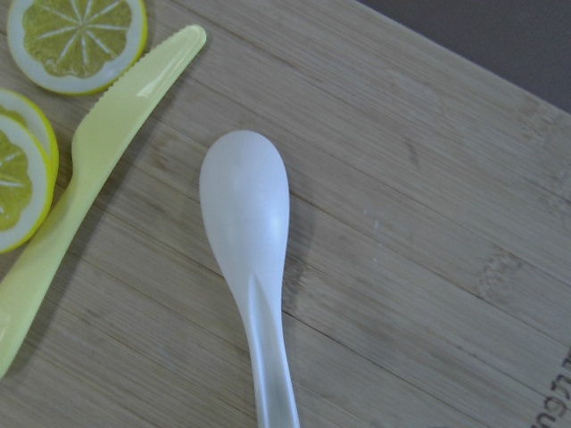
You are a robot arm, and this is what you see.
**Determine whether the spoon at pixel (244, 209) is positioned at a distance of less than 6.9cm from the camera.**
No

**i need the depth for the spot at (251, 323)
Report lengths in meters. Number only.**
0.169

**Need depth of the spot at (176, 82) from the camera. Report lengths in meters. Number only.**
0.186

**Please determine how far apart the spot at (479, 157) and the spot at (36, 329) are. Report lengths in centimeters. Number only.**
20.9

